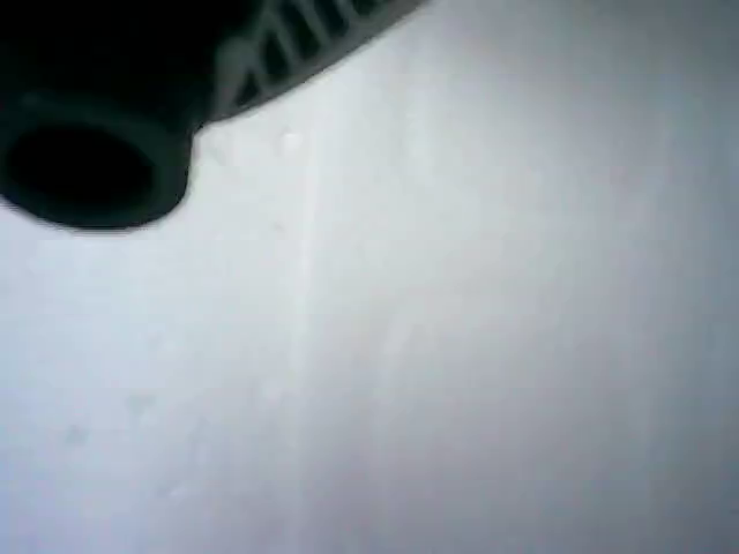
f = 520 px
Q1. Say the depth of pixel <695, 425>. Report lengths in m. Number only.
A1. 0.262

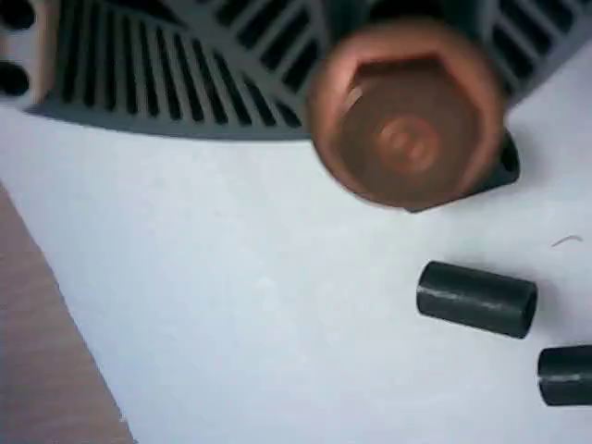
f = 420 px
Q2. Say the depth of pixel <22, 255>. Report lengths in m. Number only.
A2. 0.213

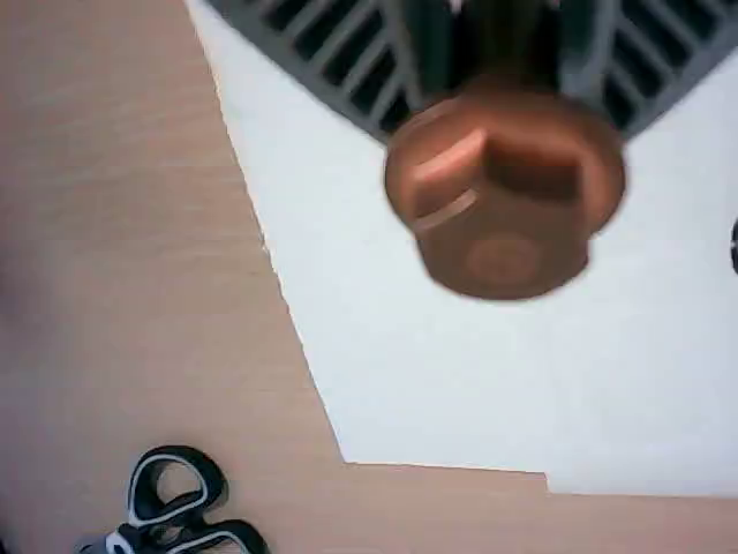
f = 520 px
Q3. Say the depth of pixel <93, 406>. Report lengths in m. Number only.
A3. 0.262

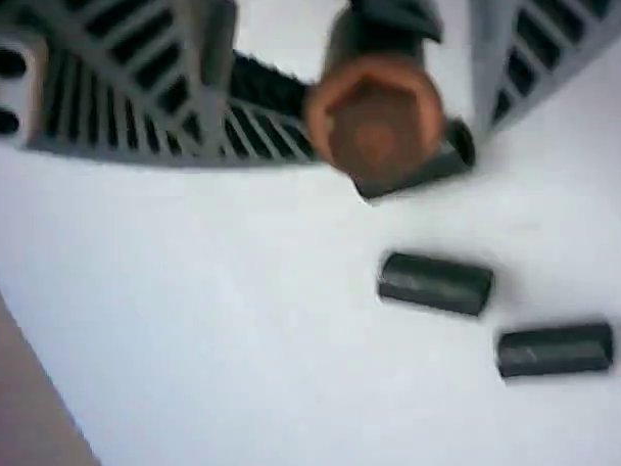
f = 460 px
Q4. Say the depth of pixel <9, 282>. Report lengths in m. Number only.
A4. 0.239

